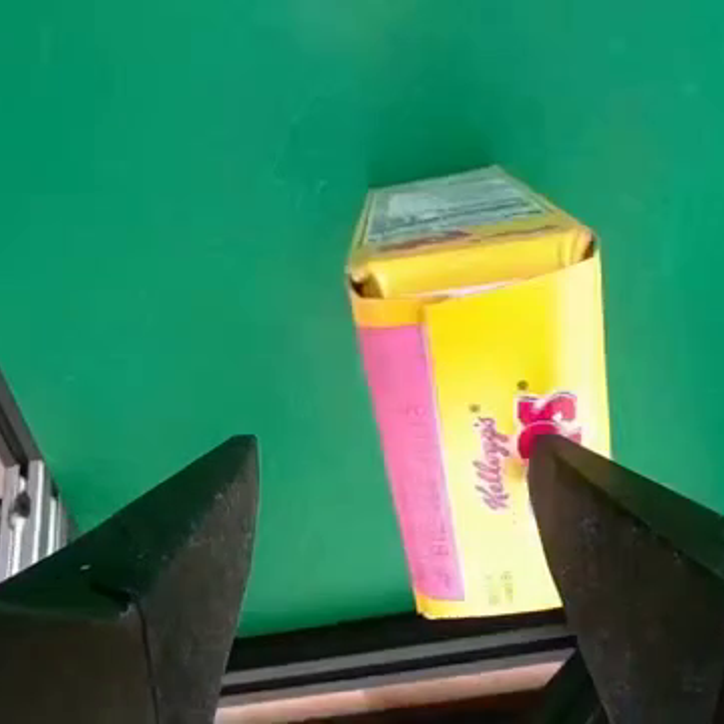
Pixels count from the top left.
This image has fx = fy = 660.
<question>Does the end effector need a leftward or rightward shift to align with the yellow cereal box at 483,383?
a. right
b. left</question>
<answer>a</answer>
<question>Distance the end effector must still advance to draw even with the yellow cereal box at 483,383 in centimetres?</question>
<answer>0.8 cm</answer>
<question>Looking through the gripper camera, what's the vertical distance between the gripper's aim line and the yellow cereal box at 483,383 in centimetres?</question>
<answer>up 1.2 cm</answer>
